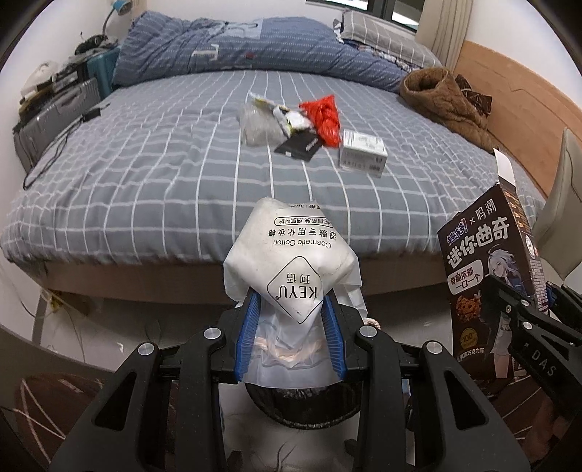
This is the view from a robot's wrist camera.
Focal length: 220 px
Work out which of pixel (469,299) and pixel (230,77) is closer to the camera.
Pixel (469,299)
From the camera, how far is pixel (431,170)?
38.3 centimeters
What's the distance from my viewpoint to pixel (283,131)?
37.6 centimeters
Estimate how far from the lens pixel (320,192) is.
28.9 centimeters
